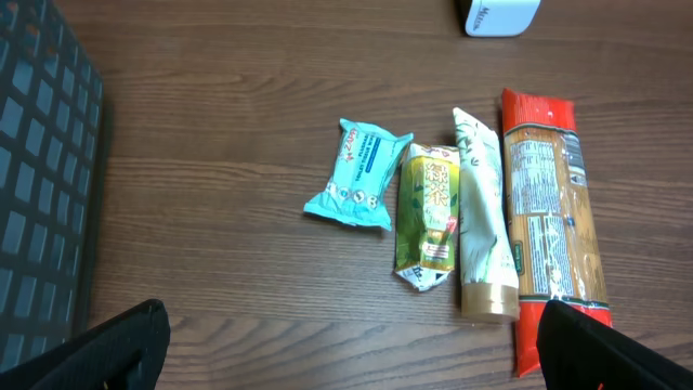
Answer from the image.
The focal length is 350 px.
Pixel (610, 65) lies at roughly 18.5 in from the camera.
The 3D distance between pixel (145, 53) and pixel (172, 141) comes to 5.7 in.
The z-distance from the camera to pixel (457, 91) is 17.3 in.
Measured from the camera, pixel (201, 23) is 18.5 in away.
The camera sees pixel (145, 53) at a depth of 17.5 in.
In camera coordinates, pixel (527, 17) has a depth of 18.0 in.
